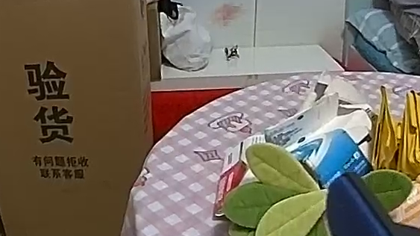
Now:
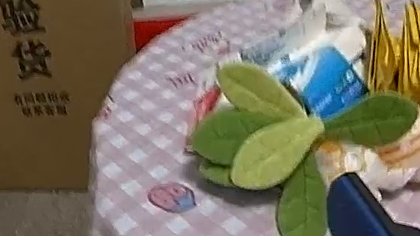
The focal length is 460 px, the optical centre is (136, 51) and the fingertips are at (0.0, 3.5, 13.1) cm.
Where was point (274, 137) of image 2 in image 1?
[292, 206]
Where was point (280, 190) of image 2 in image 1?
out of view
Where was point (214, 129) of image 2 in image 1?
[241, 199]
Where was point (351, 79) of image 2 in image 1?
[358, 158]
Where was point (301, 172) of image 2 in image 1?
[314, 235]
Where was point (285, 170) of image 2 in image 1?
[300, 233]
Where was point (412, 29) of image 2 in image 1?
[411, 115]
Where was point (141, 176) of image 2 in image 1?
out of view
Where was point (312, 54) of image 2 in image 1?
[325, 136]
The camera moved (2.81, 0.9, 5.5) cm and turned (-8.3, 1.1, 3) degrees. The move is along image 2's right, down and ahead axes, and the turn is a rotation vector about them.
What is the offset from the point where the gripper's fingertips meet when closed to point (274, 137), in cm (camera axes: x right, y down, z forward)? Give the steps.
Match in image 1: (292, 206)
Lens distortion: too large to triangulate
Depth by eye: about 26.8 cm
Right of the camera: about 8.4 cm
Down from the camera: about 5.2 cm
From the fingertips = (right, down, depth) - fingertips = (8.4, 5.2, 26.8) - (0.0, 3.5, 13.1) = (8.4, 1.7, 13.7) cm
Between the fingers? no
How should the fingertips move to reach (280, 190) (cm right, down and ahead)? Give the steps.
Match in image 1: out of view, so can't triangulate
Depth by eye: about 28.2 cm
Right of the camera: about 9.4 cm
Down from the camera: about 9.2 cm
From the fingertips = (right, down, depth) - fingertips = (9.4, 9.2, 28.2) - (0.0, 3.5, 13.1) = (9.4, 5.7, 15.1) cm
Between the fingers? no
